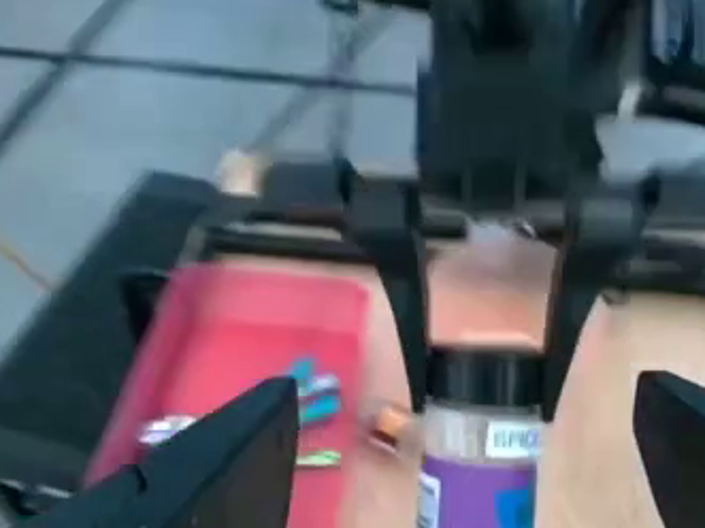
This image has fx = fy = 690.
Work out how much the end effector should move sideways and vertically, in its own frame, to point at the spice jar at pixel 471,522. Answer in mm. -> 16 mm to the right, 114 mm down.
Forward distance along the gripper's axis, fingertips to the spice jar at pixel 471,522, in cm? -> Approximately 10.8 cm.
